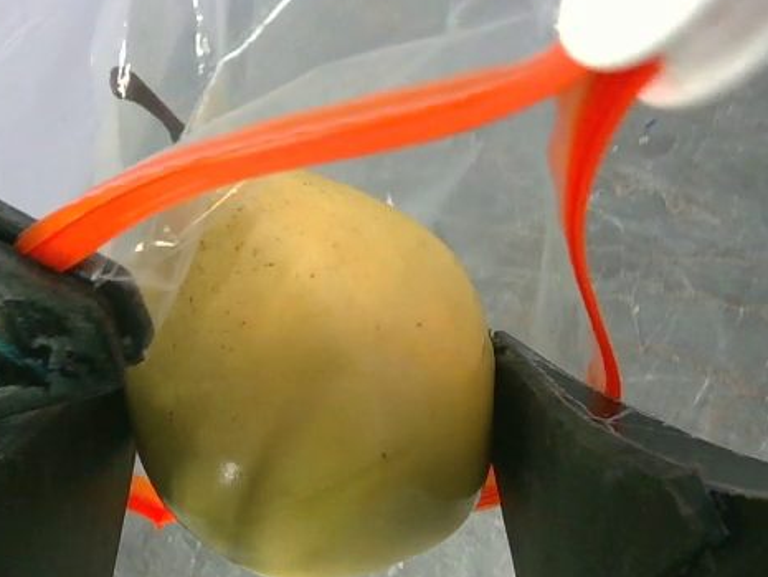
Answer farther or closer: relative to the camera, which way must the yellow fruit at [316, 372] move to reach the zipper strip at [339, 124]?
closer
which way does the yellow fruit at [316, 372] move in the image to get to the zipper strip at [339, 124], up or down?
up
